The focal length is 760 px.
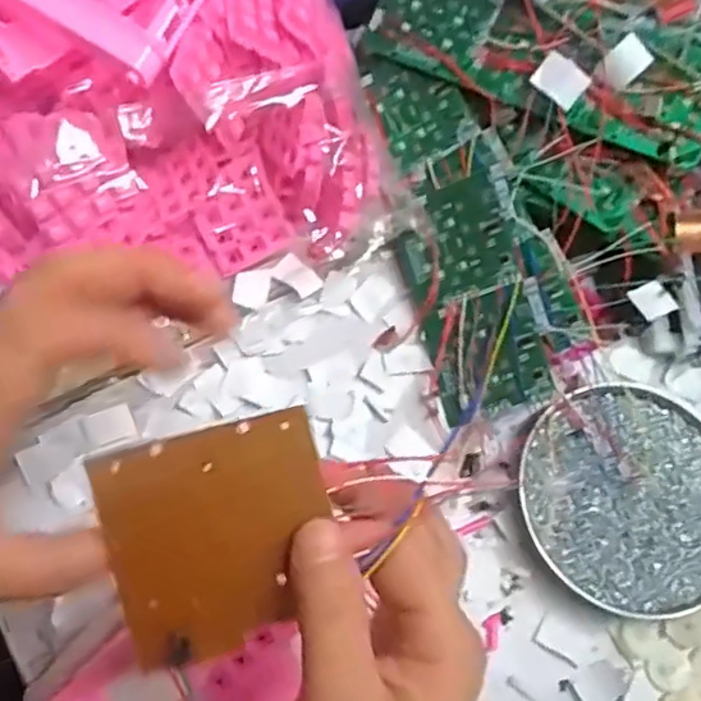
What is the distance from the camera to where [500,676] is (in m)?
0.41

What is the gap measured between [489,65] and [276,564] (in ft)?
1.18

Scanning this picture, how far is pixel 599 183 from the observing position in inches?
18.60

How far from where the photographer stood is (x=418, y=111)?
0.50 meters

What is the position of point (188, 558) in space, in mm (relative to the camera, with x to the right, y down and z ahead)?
(-52, 67, 238)

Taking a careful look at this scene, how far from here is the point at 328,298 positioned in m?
0.49

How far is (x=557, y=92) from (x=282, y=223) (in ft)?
0.58

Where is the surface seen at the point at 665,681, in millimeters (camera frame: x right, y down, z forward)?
(176, 185, 415)

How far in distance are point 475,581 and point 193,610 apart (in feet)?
0.76

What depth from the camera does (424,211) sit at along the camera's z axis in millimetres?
484

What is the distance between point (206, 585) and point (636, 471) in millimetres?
301

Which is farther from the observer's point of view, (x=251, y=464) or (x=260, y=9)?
(x=260, y=9)

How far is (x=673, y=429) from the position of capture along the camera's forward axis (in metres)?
0.46

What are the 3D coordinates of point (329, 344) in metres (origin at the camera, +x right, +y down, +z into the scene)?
(-0.013, -0.003, 0.478)

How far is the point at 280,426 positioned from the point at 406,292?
27.0 centimetres

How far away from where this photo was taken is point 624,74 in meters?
0.46

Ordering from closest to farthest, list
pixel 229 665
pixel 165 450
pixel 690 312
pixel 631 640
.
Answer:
pixel 165 450
pixel 229 665
pixel 631 640
pixel 690 312

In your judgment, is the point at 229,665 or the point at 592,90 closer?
the point at 229,665

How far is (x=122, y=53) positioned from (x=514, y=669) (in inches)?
15.37

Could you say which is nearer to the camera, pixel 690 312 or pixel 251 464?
pixel 251 464

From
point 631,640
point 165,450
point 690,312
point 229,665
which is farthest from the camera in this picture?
point 690,312

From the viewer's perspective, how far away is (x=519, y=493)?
0.44 m

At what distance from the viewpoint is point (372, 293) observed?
49.3cm
